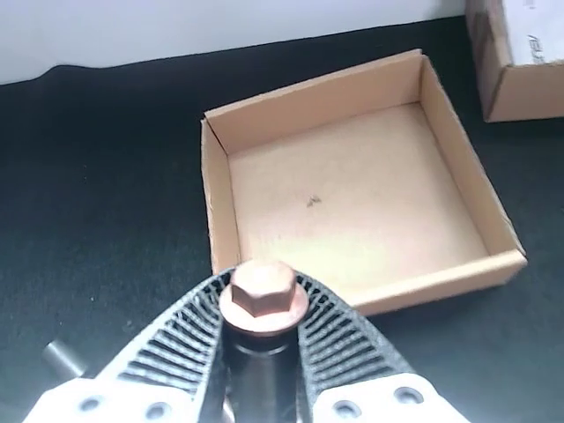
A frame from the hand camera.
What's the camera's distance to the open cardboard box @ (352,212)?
10.5 inches
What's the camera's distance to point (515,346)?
8.5 inches
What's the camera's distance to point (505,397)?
8.2 inches
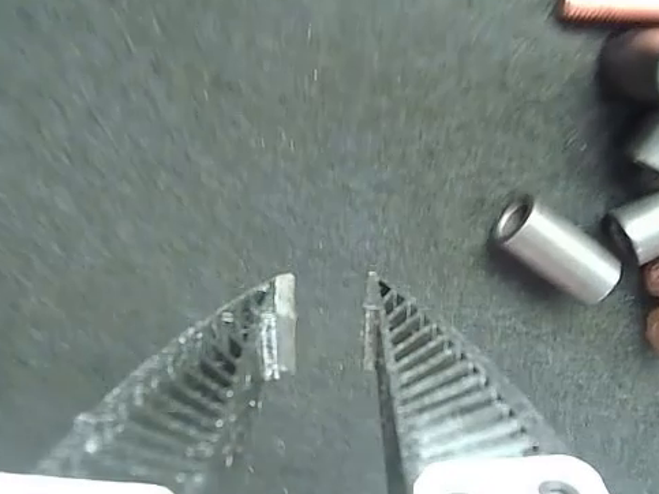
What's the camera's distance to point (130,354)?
7.1 inches
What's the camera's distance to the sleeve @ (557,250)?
6.4 inches
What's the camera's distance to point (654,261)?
6.8 inches
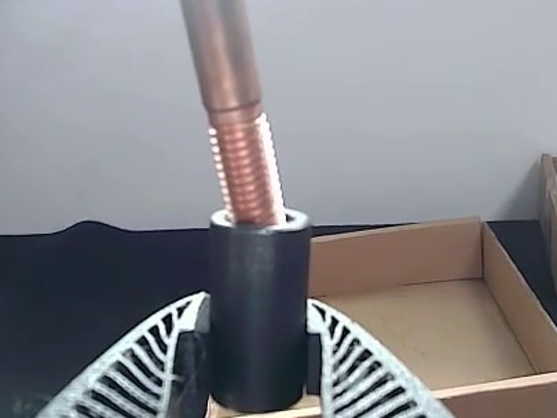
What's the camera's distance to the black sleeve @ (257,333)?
4.6 inches
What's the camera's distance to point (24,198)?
21.4 inches
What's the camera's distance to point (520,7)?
15.6 inches
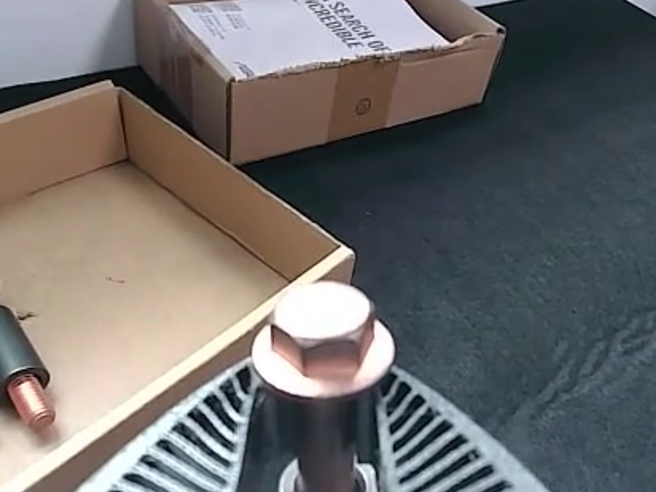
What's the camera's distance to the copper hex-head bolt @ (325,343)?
4.0 inches
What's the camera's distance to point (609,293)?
14.7 inches
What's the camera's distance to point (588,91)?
21.7 inches
